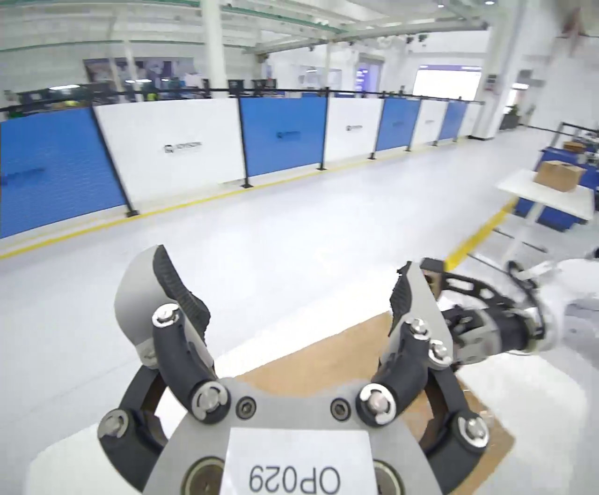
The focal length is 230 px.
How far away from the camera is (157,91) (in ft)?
7.00

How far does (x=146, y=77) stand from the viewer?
4.21 m

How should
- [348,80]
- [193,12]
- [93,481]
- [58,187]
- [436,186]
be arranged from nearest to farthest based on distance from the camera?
[93,481] → [58,187] → [436,186] → [193,12] → [348,80]

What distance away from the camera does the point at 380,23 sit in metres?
4.52

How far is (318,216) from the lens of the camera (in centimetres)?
241.1

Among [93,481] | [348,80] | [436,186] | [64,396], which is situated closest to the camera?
[93,481]

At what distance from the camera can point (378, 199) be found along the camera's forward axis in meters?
2.77

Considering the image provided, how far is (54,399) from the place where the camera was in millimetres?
953

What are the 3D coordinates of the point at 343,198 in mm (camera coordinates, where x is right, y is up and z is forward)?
(654, 673, 2778)

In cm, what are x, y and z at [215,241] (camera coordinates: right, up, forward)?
(-67.8, 10.0, 201.5)

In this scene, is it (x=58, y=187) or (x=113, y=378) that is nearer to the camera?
(x=113, y=378)

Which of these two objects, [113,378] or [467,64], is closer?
[113,378]

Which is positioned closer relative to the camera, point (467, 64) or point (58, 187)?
point (58, 187)

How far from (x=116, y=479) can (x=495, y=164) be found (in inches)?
241.05

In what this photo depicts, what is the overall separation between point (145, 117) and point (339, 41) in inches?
192.76

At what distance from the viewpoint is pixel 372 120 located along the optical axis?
3776 millimetres

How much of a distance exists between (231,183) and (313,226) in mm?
1525

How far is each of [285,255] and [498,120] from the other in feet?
23.75

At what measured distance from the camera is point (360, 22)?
14.878 feet

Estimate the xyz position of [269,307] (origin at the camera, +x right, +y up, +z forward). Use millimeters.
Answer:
(-134, -349, 1439)

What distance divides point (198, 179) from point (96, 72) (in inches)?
148.17

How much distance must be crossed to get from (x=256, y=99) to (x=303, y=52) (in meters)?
3.37

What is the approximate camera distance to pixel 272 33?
185.75 inches
